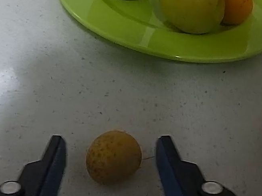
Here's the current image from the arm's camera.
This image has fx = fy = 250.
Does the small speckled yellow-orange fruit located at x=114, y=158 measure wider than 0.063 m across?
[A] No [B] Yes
A
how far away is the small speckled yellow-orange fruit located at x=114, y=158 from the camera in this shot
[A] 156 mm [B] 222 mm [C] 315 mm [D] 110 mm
D
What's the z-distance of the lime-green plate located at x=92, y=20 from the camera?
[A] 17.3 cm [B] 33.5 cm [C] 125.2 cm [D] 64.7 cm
A
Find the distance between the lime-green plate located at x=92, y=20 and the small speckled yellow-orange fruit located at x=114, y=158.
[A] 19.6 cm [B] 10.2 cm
B
